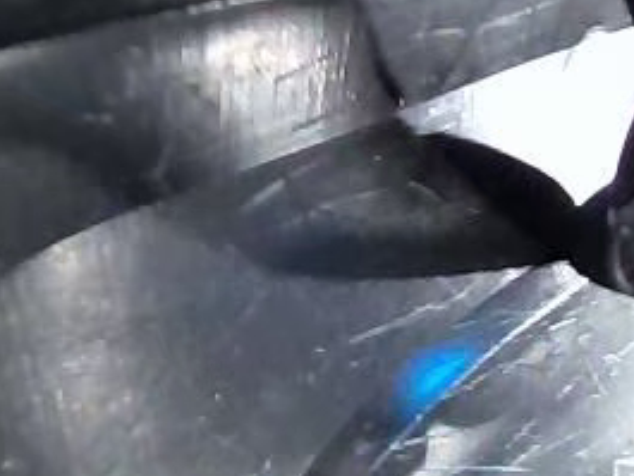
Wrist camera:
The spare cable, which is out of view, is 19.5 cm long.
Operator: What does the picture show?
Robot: A blurry close-up of scratched, shiny grey surfaces with a dark tapered shape across them, a glowing blue spot below and a bright white area at the upper right.
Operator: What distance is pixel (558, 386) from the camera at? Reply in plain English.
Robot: 12.3 centimeters, roughly.
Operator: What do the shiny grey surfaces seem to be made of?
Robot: Metal, by the look of it
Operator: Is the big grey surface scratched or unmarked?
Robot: Scratched
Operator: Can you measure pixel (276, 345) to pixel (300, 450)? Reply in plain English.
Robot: Around 1.6 centimeters.
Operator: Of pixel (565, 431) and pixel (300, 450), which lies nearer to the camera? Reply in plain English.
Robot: Pixel (300, 450) is in front.
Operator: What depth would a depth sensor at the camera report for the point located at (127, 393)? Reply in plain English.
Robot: Around 9.2 centimeters.
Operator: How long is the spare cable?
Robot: 19.5 cm
